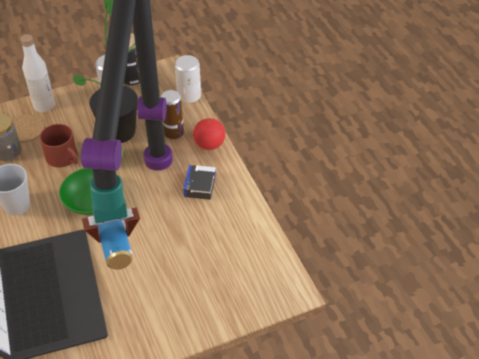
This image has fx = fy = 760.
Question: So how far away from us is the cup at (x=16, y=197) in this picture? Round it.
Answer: 1.8 m

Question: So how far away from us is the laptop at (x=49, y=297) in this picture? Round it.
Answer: 1.7 m

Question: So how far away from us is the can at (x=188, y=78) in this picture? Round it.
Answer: 2.0 m

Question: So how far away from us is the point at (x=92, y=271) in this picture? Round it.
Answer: 1.7 m

